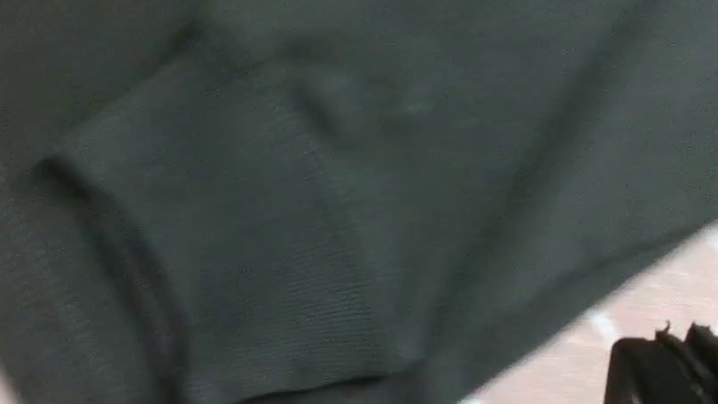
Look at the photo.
Prompt: Please report the distance between the lens and the point at [433, 167].
Options: 23.7 cm | 36.7 cm
Response: 23.7 cm

Prompt: Checking: how far is the point at [432, 393] from my camera right now?
Options: 36.4 cm | 23.2 cm
Response: 23.2 cm

Prompt: Say how far the point at [649, 159] is from the point at [682, 139].
Response: 1.4 cm

Prompt: The point at [17, 154] and the point at [682, 139]: which is further from the camera?
Options: the point at [17, 154] | the point at [682, 139]
Response: the point at [682, 139]

